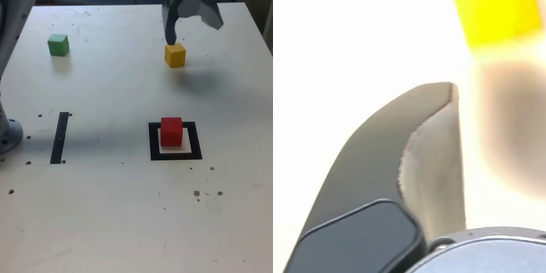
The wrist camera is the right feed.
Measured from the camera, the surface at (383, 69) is 24 centimetres away.
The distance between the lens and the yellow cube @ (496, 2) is 20 centimetres.
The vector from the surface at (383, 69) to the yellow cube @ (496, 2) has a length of 9 centimetres.
